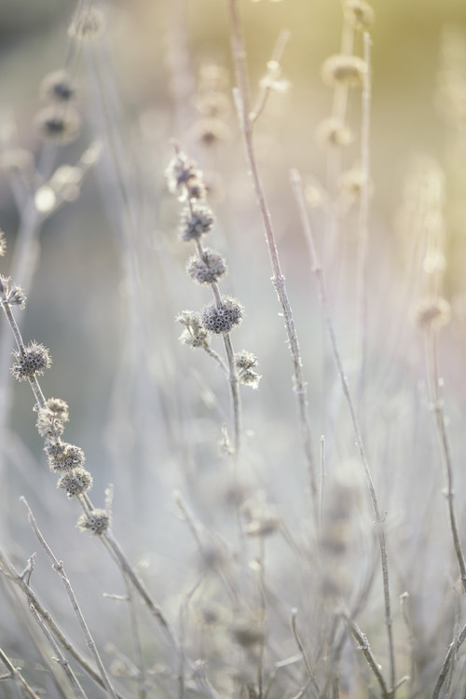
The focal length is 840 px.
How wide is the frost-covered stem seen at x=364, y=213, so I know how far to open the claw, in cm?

0.3cm

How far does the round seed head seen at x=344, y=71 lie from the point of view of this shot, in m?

0.341m

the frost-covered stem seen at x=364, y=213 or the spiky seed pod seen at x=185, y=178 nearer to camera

The spiky seed pod

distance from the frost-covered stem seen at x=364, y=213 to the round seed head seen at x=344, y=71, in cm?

7.0cm

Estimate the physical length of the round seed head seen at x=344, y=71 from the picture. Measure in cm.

1.8cm

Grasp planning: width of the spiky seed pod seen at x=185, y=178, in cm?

1.1cm

